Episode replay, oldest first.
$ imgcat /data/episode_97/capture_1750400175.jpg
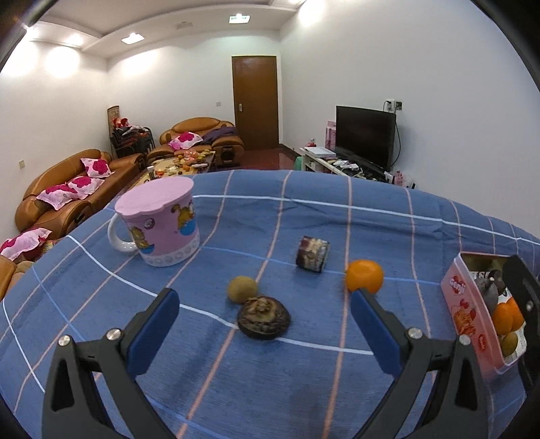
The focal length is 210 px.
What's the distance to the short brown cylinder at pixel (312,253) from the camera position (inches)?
8 inches
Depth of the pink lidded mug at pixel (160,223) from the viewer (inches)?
8 inches
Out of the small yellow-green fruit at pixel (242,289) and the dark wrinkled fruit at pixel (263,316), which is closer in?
the dark wrinkled fruit
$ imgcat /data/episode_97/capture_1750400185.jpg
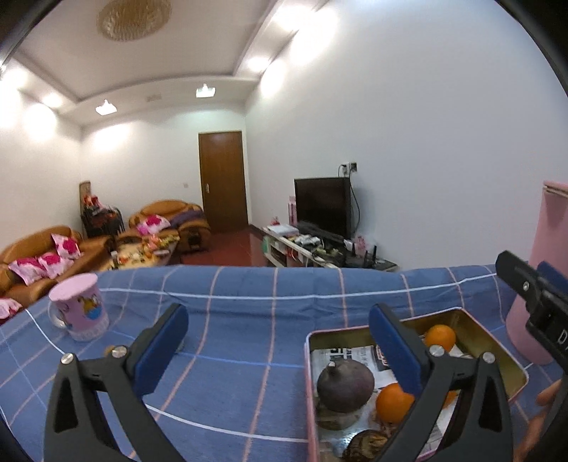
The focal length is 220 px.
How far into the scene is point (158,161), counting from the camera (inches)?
141 inches
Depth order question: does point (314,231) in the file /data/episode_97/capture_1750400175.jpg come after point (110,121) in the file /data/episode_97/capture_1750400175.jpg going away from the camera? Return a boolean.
false
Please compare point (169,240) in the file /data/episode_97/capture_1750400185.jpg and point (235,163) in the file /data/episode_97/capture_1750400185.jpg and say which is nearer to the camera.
point (169,240) in the file /data/episode_97/capture_1750400185.jpg
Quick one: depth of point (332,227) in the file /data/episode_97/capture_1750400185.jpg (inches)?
65 inches
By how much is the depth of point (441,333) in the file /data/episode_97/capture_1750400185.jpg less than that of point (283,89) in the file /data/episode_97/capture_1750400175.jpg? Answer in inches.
131 inches
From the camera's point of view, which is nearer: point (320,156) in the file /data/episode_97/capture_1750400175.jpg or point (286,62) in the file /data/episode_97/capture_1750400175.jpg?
point (320,156) in the file /data/episode_97/capture_1750400175.jpg
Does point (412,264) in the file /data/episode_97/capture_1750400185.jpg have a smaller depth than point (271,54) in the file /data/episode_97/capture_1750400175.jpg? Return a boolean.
true
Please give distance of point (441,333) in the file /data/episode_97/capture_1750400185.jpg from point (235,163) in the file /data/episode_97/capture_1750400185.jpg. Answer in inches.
178 inches
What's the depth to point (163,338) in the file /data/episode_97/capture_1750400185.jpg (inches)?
3 inches
